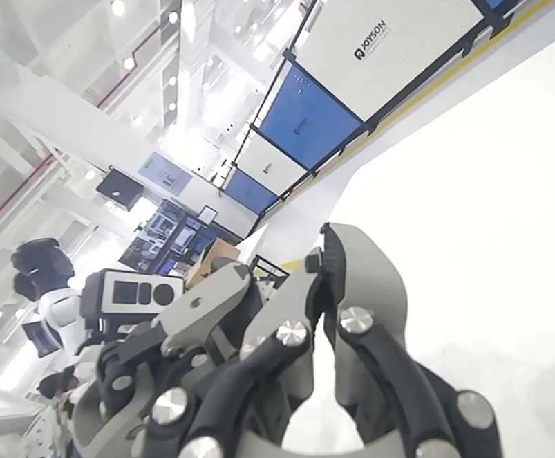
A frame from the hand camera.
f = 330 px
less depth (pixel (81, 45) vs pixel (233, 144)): Pixel (81, 45)
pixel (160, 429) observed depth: 0.07 meters
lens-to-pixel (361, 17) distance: 2.27 meters
